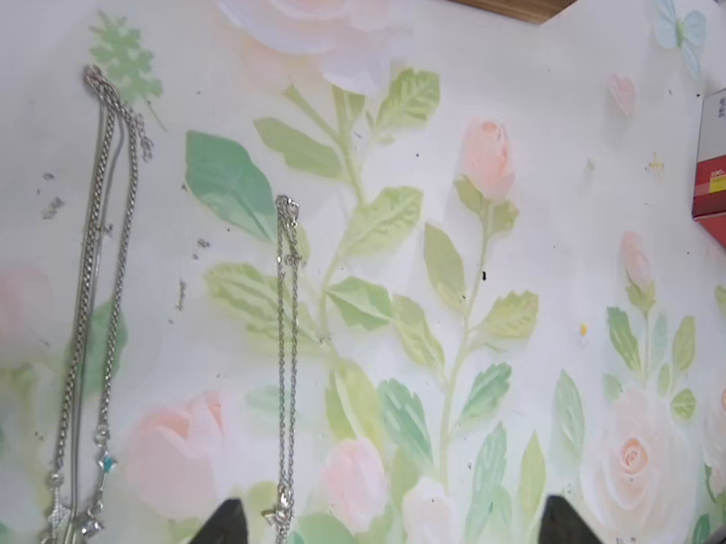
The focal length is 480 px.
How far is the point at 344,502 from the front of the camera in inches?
8.77

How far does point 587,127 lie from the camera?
35.0 centimetres

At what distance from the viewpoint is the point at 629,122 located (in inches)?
14.97

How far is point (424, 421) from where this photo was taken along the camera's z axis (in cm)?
24.9

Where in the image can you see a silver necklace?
(284, 325)

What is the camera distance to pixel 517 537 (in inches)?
10.63

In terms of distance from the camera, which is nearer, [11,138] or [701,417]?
[11,138]

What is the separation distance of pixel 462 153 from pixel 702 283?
0.282 meters

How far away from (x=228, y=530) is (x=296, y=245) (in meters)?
0.149

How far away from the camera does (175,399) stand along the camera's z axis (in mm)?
195

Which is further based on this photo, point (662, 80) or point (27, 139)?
point (662, 80)

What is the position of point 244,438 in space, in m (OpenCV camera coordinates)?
(-0.048, 0.064, 0.205)

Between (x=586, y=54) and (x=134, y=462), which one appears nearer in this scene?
(x=134, y=462)

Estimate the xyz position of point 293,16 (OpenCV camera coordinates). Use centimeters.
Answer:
(-3.4, -12.0, 24.0)

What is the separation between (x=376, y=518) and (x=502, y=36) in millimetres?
286

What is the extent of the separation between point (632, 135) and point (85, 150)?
38.5cm

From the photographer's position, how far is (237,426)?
0.204 m

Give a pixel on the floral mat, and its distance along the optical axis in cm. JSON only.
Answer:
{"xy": [545, 197], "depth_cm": 31.6}

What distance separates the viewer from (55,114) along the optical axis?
0.187 metres
